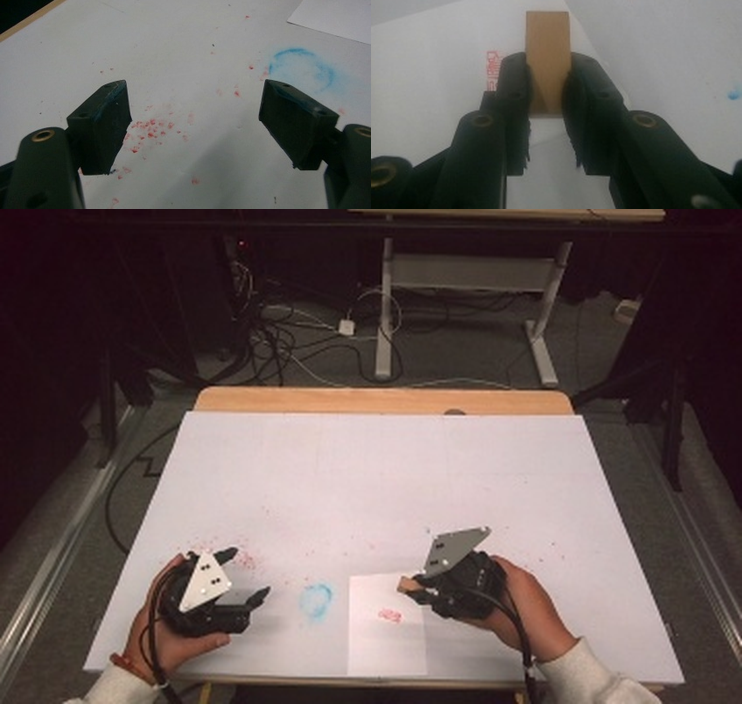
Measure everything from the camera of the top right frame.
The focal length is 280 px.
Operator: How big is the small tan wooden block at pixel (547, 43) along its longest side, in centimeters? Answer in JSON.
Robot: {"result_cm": 3.6}
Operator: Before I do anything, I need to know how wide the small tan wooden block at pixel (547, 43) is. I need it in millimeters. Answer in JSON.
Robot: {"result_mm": 15}
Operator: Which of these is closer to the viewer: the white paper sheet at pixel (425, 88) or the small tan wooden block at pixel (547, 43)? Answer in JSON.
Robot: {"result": "small tan wooden block"}
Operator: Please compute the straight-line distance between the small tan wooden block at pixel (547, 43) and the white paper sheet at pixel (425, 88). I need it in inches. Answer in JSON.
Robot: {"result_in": 3.9}
